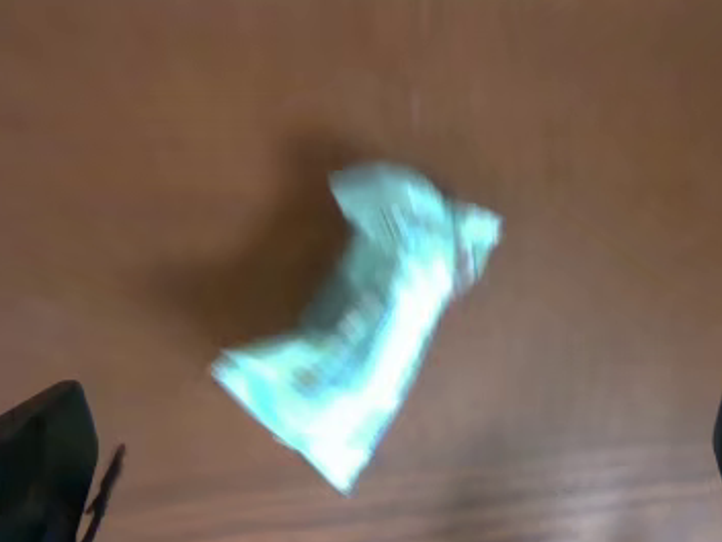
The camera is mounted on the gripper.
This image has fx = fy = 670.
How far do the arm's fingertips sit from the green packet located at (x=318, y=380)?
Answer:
14.0 cm.
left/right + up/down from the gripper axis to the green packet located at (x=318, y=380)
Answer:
Left: 3.1 cm / down: 8.9 cm.
